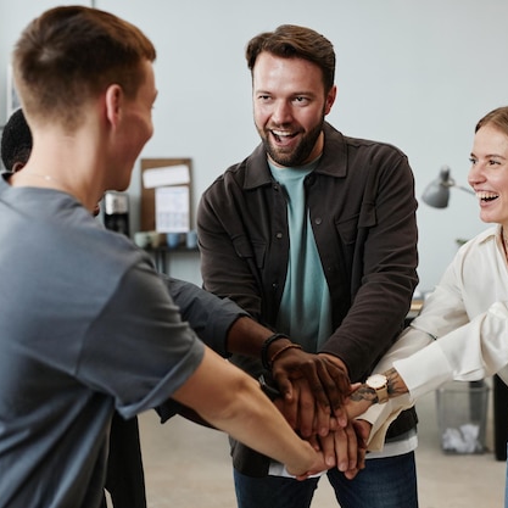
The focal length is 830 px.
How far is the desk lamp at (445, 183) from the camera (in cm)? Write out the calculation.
Edge pixels: (450, 170), (421, 199)
Actual size: about 24.6 cm
Apparent size = sqrt((450 - 421)^2 + (199 - 170)^2) = 41 px
Distance = focal length * actual size / apparent size = 830 * 24.6 / 41 = 498.0 cm
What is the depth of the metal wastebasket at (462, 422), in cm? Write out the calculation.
Edge pixels: (461, 381), (461, 454)
Actual size: about 38.8 cm
Apparent size = 454 - 381 = 73 px
Distance = focal length * actual size / apparent size = 830 * 38.8 / 73 = 441.2 cm
